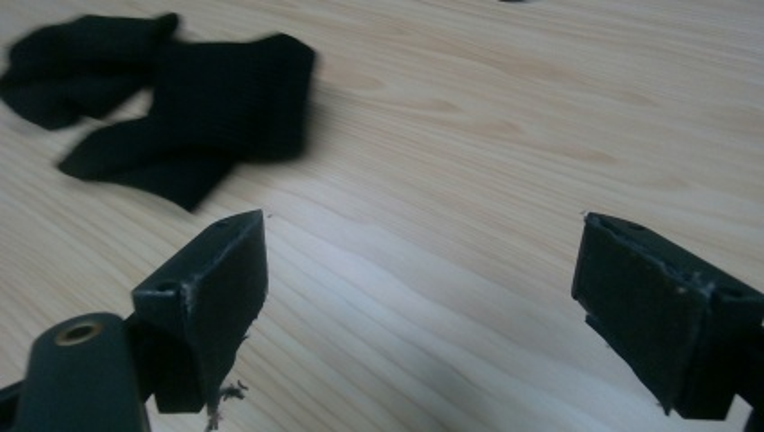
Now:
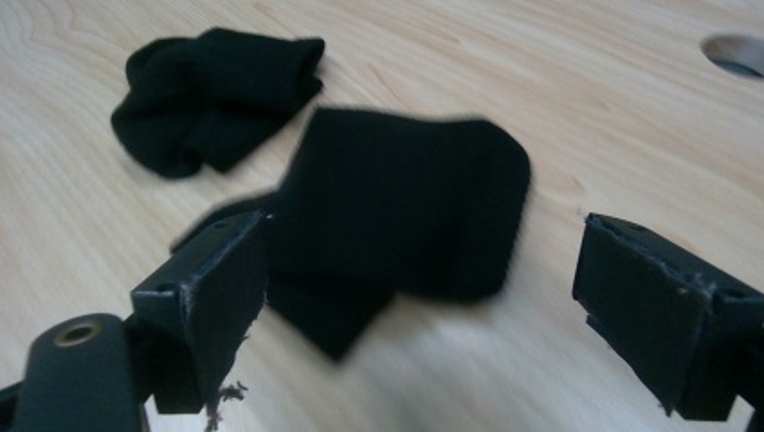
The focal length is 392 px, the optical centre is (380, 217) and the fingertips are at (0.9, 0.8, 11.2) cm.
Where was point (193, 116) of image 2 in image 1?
[69, 78]
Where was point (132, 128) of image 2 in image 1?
[18, 94]
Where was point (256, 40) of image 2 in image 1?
[121, 20]
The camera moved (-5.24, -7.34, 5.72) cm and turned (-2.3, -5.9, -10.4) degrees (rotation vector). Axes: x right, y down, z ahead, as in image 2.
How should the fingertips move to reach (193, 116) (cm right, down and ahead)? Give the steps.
Match in image 1: (69, 78)
Lens distortion: small
Corrected for the turn = (69, 78) rotated by (2.3, 5.9, 10.4) degrees = (154, 22)
Parallax in y = 22 - 116 = -94 px
Pixels from centre = 22 - 217 = -195 px
Depth = (focal length * move down - pixels from centre * move ahead) / parallax = (392 * (-7.34) - (-195) * 5.72) / (-94) = (-2877.28 - (-1115.4)) / (-94) = -1761.88 / (-94) = 18.7 cm
Right of the camera = (x - centre x) * depth / focal length = (193 - 380) * 18.7 / 392 = -8.9 cm
Down from the camera = (y - centre y) * depth / focal length = (116 - 217) * 18.7 / 392 = -4.8 cm
Offset = (right, down, depth) - fingertips = (-8.9, -4.8, 18.7) - (0.9, 0.8, 11.2) = (-9.8, -5.6, 7.5) cm
Between the fingers? no
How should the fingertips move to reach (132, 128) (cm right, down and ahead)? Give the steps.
Match in image 1: (18, 94)
Lens distortion: small
Corrected for the turn = (18, 94) rotated by (2.3, 5.9, 10.4) degrees = (108, 31)
Parallax in y = 31 - 128 = -97 px
Pixels from centre = 31 - 217 = -186 px
Depth = (focal length * move down - pixels from centre * move ahead) / parallax = (392 * (-7.34) - (-186) * 5.72) / (-97) = (-2877.28 - (-1063.92)) / (-97) = -1813.36 / (-97) = 18.7 cm
Right of the camera = (x - centre x) * depth / focal length = (132 - 380) * 18.7 / 392 = -11.8 cm
Down from the camera = (y - centre y) * depth / focal length = (128 - 217) * 18.7 / 392 = -4.2 cm
Offset = (right, down, depth) - fingertips = (-11.8, -4.2, 18.7) - (0.9, 0.8, 11.2) = (-12.7, -5.0, 7.5) cm
Between the fingers? no
